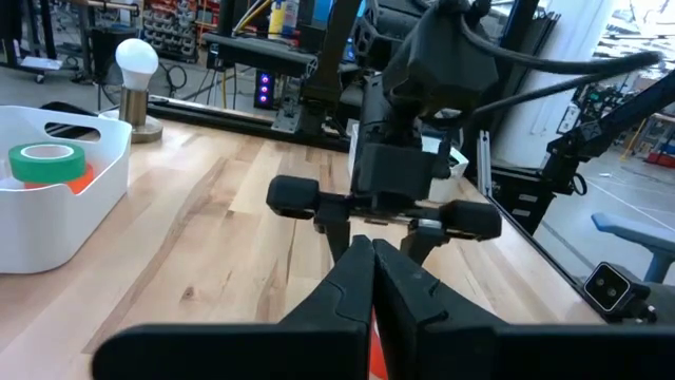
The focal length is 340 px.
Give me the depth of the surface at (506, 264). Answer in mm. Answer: ~461 millimeters
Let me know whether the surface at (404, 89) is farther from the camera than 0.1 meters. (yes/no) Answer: yes
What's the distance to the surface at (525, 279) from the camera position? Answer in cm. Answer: ~44.2 centimeters
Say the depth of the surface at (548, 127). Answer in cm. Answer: ~327.9 centimeters
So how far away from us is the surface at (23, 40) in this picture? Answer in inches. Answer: ~133.4 inches
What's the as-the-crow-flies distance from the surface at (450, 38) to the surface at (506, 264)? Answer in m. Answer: ~0.352 meters
